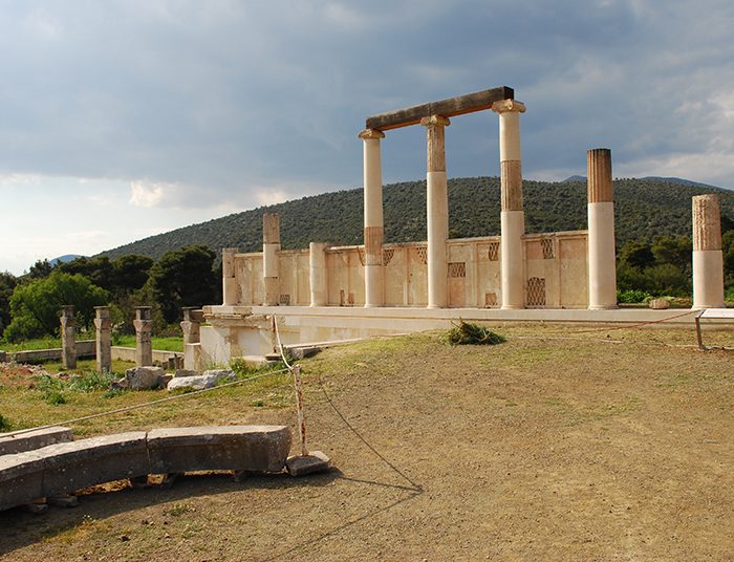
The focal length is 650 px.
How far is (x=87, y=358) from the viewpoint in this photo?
3828 cm

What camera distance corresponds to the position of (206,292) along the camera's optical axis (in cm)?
5475

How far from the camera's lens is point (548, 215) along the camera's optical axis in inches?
2072

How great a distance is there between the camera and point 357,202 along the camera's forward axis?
7594 centimetres

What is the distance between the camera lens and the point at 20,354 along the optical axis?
3553 cm

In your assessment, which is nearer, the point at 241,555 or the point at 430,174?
the point at 241,555

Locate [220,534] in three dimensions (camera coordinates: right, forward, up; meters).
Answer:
(-1.22, 5.39, -2.11)

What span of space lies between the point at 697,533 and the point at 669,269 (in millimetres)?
35578

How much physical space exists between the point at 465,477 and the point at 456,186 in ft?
218

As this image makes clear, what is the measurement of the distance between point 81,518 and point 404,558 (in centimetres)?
305

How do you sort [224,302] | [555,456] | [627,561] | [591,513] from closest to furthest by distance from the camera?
1. [627,561]
2. [591,513]
3. [555,456]
4. [224,302]

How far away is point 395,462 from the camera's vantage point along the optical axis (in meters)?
7.03

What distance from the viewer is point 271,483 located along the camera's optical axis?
667 cm

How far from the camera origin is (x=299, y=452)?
24.7ft

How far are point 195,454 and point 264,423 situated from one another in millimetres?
1914

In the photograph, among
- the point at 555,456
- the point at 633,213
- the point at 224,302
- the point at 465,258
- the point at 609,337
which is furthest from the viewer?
the point at 633,213

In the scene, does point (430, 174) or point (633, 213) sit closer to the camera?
point (430, 174)

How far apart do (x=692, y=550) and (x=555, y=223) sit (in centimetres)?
4697

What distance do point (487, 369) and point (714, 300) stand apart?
24.4 feet

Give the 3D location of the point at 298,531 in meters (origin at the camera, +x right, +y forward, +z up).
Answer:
(-0.57, 5.39, -2.08)

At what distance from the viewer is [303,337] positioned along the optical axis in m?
21.1

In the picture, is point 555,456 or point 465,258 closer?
point 555,456

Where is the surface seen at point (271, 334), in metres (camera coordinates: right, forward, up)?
(-3.18, 21.47, -1.79)
